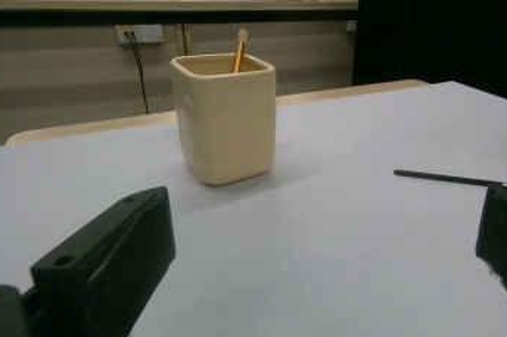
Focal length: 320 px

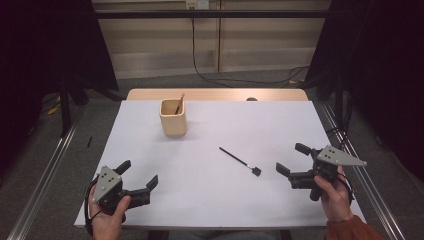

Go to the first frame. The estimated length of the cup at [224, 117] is 13.7 centimeters.
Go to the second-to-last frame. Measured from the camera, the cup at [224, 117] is 27.8 centimeters away.
